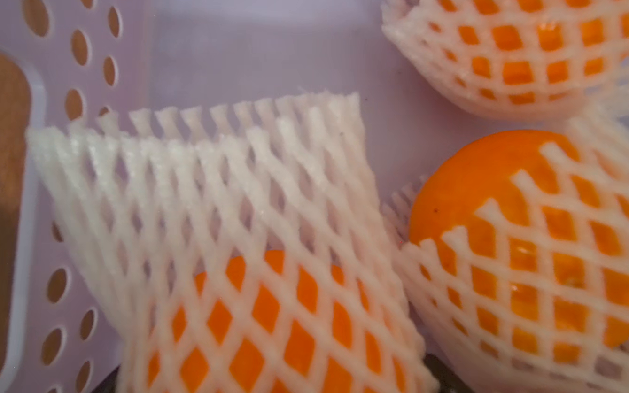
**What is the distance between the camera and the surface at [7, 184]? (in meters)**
0.107 m.

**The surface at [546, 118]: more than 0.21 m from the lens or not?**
Nope.

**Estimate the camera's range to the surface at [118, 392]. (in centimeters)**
6.3 cm.

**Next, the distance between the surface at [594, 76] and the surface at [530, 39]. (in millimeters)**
20 mm.

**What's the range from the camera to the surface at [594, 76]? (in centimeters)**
8.8 cm.

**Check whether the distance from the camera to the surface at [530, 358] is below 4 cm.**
Nope.

